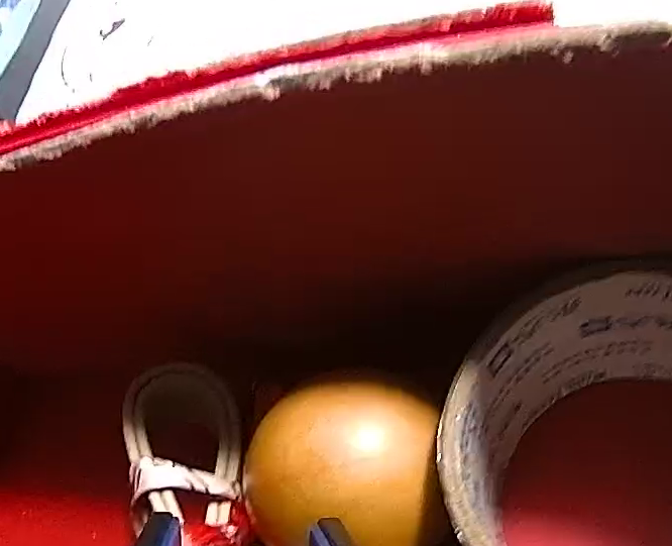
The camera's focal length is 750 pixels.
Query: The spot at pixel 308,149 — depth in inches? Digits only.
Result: 5.8
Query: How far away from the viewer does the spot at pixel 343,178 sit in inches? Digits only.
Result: 6.0
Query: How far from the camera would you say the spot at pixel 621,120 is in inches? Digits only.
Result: 5.0
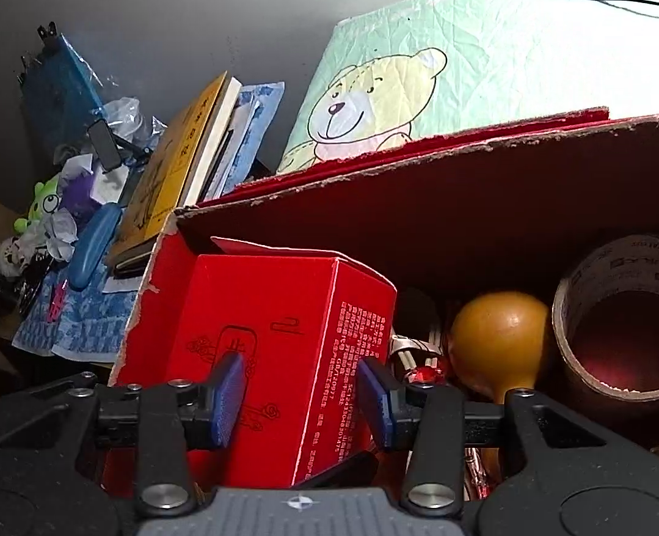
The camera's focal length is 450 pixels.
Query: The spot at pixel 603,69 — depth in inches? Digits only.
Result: 11.9
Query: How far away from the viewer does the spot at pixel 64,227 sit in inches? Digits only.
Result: 29.8
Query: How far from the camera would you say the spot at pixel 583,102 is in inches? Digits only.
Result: 11.9
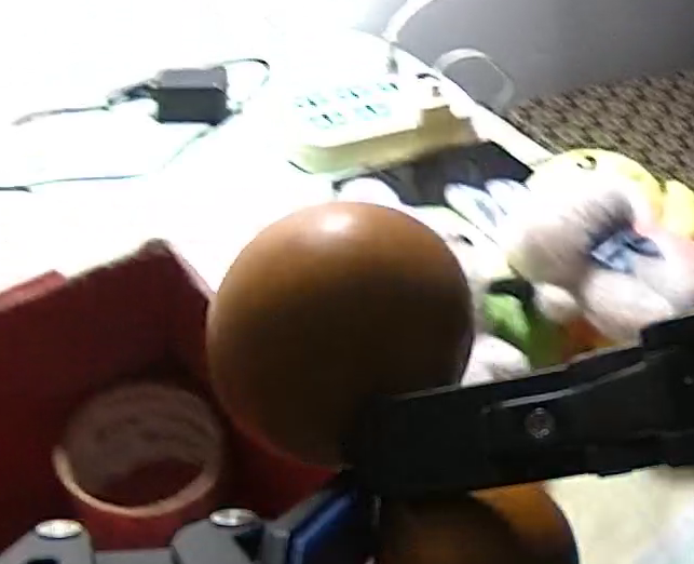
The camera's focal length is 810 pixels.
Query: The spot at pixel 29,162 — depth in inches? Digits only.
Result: 26.2
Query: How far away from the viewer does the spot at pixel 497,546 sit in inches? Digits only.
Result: 5.3
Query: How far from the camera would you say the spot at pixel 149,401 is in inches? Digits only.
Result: 16.1
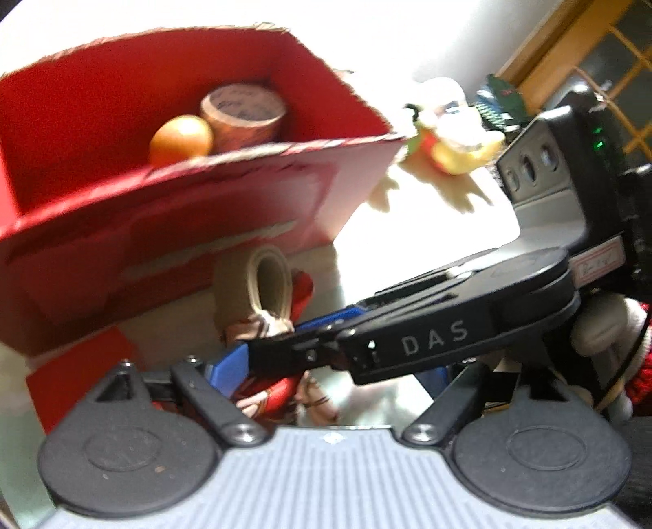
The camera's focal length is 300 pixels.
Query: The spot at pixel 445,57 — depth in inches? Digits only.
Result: 35.0
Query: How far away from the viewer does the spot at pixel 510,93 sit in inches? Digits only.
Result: 38.5
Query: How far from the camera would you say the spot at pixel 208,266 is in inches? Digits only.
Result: 7.5
